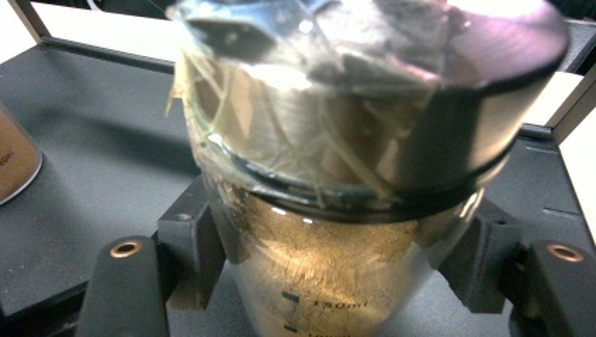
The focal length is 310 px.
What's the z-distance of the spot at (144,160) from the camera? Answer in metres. Looks like 0.214 m.
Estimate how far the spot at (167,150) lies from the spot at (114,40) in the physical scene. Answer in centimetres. Looks like 20.9 cm.
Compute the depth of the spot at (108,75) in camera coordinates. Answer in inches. 11.3 in, roughly.
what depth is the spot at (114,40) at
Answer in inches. It's roughly 13.4 in from the lens.
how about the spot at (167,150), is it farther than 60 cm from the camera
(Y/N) N.
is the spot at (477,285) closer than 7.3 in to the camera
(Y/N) Y.
